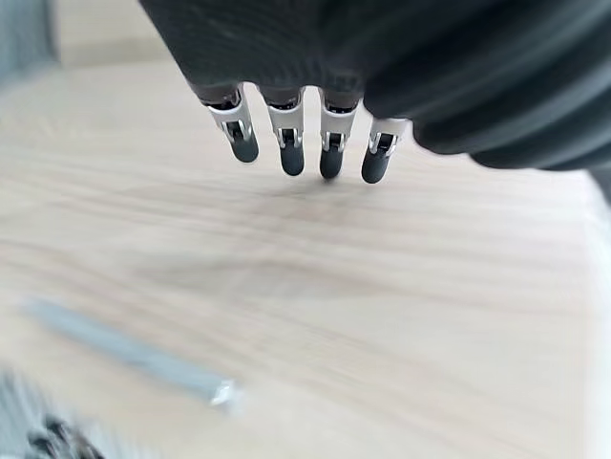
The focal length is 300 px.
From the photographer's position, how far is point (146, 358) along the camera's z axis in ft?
0.377

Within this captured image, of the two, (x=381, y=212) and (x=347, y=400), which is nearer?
(x=347, y=400)

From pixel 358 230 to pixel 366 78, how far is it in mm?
99

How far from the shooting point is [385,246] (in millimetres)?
143

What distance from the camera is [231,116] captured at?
0.144 m

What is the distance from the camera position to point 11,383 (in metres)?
0.113

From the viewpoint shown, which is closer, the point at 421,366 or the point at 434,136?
the point at 434,136

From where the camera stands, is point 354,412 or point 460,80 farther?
point 354,412

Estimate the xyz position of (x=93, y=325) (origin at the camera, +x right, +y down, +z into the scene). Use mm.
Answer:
(-90, 33, 124)

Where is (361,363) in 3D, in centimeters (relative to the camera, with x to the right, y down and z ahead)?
(1.7, 4.0, 10.3)

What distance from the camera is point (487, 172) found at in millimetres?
170

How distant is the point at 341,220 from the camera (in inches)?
6.30

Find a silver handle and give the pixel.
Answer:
(135, 356)

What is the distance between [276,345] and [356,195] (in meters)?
0.097

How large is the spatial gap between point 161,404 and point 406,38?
12.7cm

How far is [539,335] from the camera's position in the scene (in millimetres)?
94

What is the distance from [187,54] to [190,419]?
10.9 cm

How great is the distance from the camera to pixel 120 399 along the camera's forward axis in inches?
4.37
